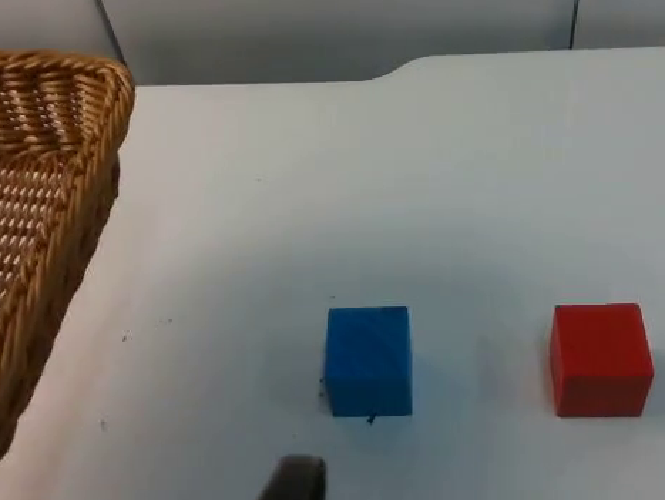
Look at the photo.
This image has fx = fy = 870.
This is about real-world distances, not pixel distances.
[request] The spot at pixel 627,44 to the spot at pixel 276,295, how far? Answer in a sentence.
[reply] It comes to 39 cm.
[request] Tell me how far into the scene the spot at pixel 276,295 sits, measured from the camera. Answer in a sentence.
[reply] Its depth is about 60 cm.
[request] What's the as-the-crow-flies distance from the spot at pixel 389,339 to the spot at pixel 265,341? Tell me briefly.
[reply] About 10 cm apart.
